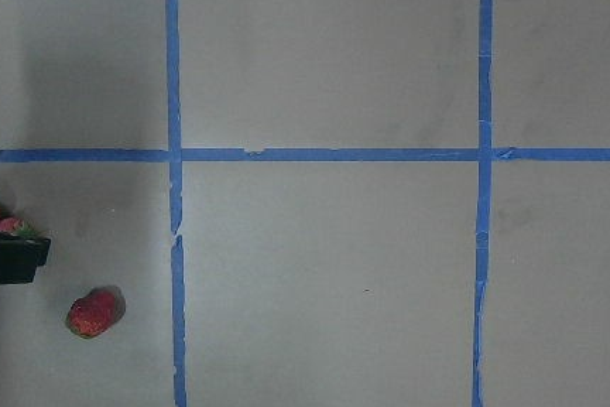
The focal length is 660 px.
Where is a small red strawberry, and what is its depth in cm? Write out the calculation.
Position in the image: (95, 313)
Edge pixels: (69, 329), (120, 296)
Span in pixels = √((120 - 69)² + (329 - 296)²) = 61 px
Actual span ≈ 4.5 cm
Distance = focal length × actual span / span in pixels = 660 × 4.5 / 61 = 48.7 cm
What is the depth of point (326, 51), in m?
0.508
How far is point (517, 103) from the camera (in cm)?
51.3
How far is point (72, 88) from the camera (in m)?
0.511
